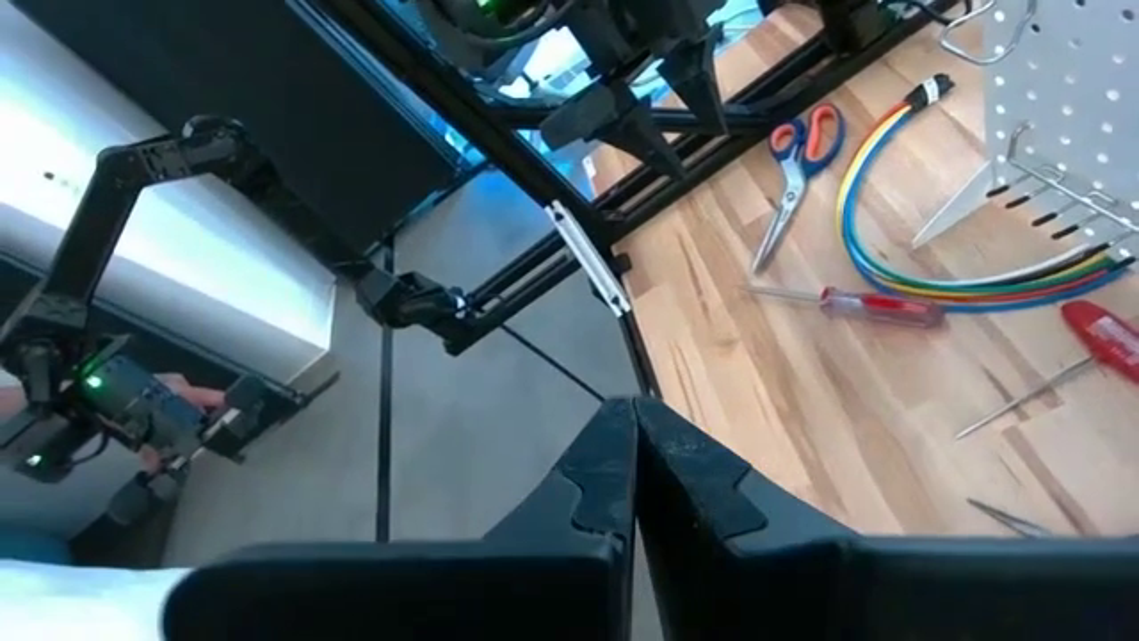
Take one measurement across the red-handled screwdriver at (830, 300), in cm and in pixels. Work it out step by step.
Actual span ≈ 17.4 cm
Edge pixels: (746, 288), (943, 317)
Apparent span = √((943 − 746)² + (317 − 288)²) = 199 px
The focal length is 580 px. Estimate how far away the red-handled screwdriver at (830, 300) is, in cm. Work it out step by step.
Distance = focal length × actual span / apparent span = 580 × 17.4 / 199 = 50.7 cm
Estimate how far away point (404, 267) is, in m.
2.638
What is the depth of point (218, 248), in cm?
251.2
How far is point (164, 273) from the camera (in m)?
2.283
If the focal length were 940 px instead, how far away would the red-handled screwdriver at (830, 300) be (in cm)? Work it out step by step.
Distance = focal length × actual span / apparent span = 940 × 17.4 / 199 = 82.2 cm
